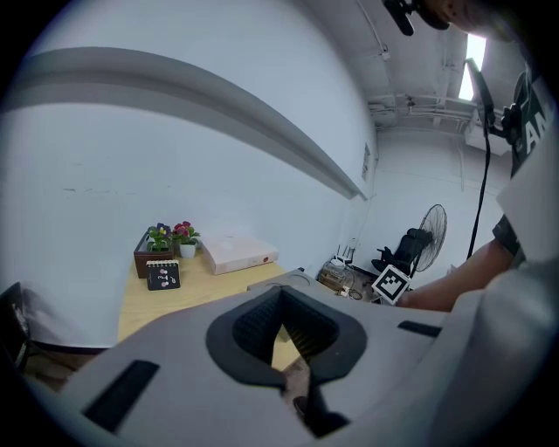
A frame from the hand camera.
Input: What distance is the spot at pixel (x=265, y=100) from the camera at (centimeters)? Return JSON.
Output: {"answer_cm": 46.8}
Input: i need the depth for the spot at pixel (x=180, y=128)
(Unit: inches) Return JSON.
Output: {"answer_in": 16.0}
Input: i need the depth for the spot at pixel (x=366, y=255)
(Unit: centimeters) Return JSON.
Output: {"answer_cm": 226.5}
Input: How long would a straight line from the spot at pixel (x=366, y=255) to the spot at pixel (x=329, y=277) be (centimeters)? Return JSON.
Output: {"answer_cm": 120.4}
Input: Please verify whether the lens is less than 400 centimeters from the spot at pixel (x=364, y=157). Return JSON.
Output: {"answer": true}
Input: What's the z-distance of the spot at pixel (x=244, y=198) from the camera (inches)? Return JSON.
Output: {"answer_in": 28.3}
